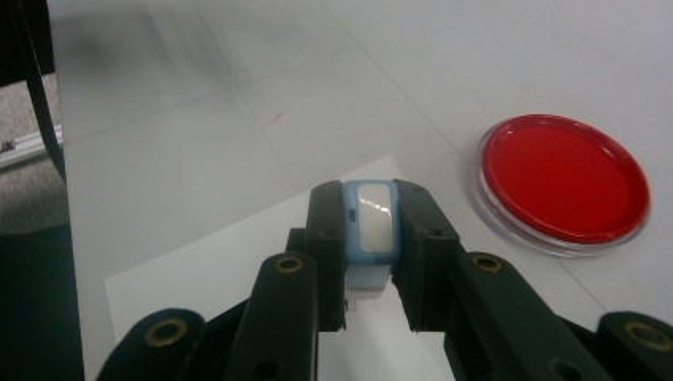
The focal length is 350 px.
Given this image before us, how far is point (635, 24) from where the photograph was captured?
0.256m

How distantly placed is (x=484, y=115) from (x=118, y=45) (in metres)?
0.258

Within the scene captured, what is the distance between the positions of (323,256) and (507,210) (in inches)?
4.81

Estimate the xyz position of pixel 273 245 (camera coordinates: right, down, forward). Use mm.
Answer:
(-29, 26, 163)

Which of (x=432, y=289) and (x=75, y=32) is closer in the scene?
(x=432, y=289)

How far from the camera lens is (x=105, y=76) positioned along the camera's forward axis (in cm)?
23.0

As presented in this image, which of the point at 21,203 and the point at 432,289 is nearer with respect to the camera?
the point at 432,289

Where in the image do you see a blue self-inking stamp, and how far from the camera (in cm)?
(369, 230), 7.9 cm

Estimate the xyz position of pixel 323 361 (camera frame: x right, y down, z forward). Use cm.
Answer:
(-0.5, 6.7, 13.6)

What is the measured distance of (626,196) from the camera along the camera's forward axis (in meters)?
0.160

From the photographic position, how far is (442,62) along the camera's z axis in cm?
23.6

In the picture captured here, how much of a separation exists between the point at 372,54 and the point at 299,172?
111 millimetres

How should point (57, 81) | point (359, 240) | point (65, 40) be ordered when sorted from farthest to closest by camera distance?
point (65, 40) > point (57, 81) > point (359, 240)

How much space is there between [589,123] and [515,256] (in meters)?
0.108

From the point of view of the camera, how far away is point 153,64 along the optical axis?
0.237 m

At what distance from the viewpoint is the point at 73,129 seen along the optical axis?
0.671ft

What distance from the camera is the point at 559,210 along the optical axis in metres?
0.157

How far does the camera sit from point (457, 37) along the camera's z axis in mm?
251
